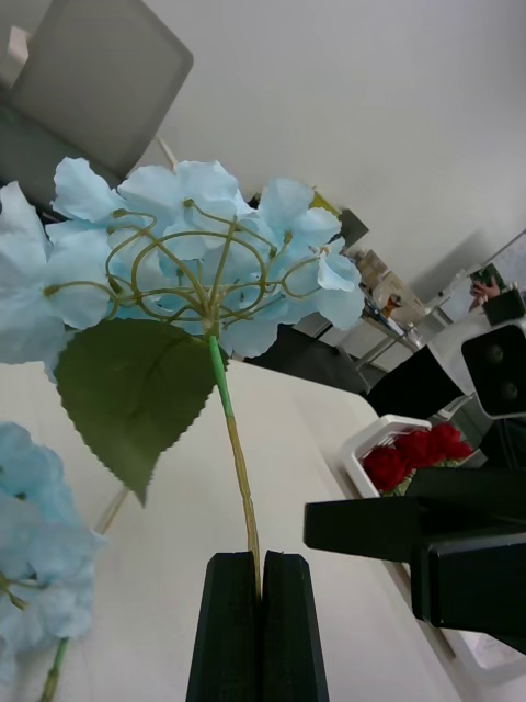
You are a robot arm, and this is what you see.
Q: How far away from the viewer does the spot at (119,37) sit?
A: Roughly 1317mm.
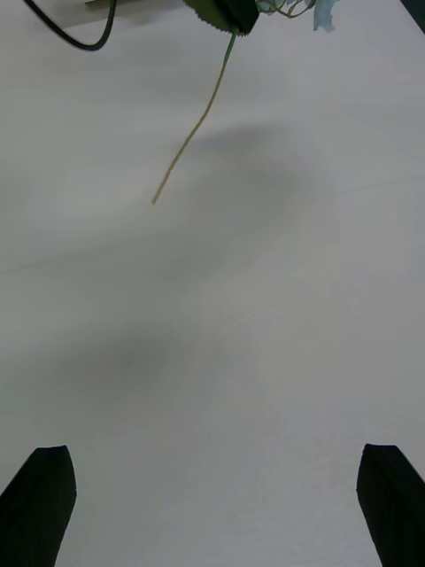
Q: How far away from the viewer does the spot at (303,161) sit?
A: Roughly 436mm.
